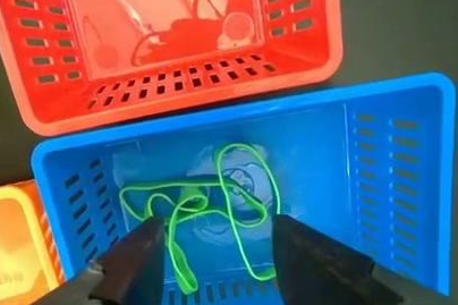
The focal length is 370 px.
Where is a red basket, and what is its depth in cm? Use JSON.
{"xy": [132, 43], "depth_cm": 17.6}
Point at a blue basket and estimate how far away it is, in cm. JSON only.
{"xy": [354, 143], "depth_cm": 18.5}
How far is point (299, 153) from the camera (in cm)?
19.1
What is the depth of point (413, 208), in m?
0.155
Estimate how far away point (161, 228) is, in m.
0.099
